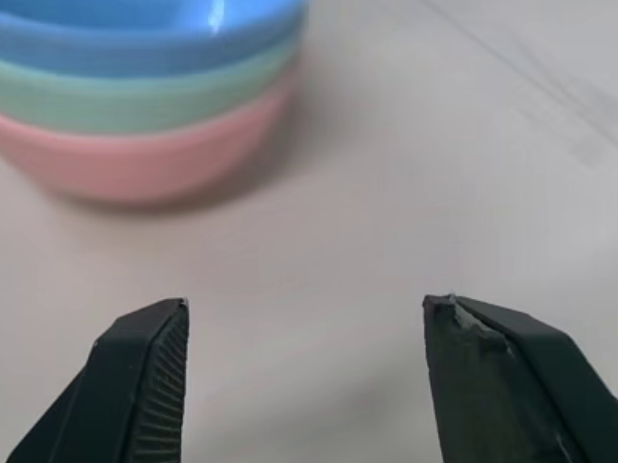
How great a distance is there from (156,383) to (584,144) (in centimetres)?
29.1

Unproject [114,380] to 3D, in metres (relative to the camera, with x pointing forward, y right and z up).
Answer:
(0.068, -0.022, -0.017)

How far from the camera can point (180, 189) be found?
0.218m

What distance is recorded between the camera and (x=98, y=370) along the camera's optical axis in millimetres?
69

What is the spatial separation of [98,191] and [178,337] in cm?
13.4

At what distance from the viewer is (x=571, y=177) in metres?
0.297

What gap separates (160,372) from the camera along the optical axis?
0.245 ft

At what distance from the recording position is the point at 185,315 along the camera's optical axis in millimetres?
95

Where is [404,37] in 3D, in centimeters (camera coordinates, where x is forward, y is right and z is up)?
(35.3, 5.2, 10.8)

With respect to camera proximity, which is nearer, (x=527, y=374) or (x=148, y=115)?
(x=527, y=374)

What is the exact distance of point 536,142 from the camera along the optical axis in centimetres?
31.0

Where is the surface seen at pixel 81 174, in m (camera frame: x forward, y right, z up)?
(0.199, -0.075, 0.019)

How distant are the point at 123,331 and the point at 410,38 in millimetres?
310

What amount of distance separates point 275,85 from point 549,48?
0.219 metres

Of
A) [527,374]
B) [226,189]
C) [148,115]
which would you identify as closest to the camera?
[527,374]

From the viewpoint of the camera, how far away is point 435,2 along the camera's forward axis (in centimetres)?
38.2

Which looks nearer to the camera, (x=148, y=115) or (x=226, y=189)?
(x=148, y=115)

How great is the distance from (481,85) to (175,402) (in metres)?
0.289

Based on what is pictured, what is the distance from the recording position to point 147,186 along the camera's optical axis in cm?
20.8

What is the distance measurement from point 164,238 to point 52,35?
0.088 metres

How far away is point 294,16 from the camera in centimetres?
21.0

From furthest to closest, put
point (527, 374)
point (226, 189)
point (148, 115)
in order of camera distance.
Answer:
1. point (226, 189)
2. point (148, 115)
3. point (527, 374)
